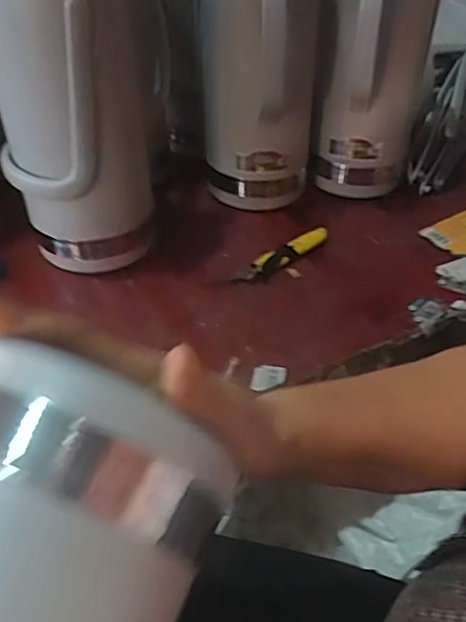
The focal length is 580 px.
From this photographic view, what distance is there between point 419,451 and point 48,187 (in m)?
0.435

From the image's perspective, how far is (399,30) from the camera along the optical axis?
29.93 inches

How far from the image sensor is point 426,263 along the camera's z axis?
2.224ft

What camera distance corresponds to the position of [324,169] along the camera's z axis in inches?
30.75

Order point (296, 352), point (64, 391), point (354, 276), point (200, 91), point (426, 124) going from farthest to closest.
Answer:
point (426, 124) > point (200, 91) > point (354, 276) > point (296, 352) > point (64, 391)

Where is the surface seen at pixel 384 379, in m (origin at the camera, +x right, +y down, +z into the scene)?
(0.099, 0.045, 0.369)

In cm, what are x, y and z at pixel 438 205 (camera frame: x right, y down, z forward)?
(27.6, -13.8, 77.1)

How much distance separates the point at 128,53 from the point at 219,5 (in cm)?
15.7

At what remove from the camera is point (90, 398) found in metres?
0.210

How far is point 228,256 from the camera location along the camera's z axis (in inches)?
27.16

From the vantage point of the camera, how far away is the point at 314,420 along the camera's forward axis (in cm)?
31.0

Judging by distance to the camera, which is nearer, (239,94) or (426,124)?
(239,94)

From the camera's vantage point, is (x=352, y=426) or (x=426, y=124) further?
(x=426, y=124)

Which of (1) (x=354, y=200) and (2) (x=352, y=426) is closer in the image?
(2) (x=352, y=426)

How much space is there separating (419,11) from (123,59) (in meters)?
0.416

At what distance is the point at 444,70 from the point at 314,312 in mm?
496

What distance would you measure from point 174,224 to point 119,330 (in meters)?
0.173

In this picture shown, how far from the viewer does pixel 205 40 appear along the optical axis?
2.378 feet

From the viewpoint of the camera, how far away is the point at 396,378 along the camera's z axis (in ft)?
1.226

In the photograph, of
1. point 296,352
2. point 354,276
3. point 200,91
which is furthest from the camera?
point 200,91

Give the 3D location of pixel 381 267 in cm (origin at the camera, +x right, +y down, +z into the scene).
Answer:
(17.6, -4.9, 67.9)

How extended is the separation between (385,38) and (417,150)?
7.47 inches

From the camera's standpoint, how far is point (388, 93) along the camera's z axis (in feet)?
2.712
